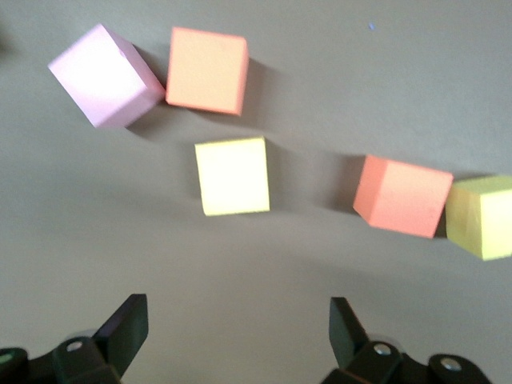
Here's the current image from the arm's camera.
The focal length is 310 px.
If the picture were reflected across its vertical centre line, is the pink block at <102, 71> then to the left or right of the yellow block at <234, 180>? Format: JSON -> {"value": "right"}
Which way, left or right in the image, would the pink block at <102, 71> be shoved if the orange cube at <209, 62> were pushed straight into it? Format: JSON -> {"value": "left"}
